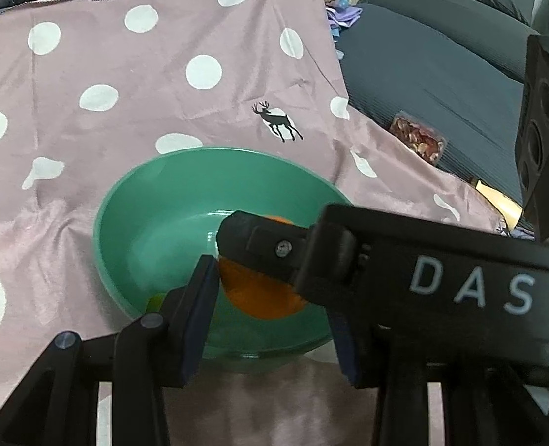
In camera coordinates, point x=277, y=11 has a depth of 49.5cm.
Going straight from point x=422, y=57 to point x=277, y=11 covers 38.0cm.
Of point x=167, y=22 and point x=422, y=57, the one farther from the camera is point x=422, y=57.
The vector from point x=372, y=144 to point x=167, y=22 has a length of 48.6cm.
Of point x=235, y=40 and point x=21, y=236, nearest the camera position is point x=21, y=236.
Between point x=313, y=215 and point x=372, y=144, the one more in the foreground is point x=313, y=215.
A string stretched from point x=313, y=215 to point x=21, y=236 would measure 28.5cm.
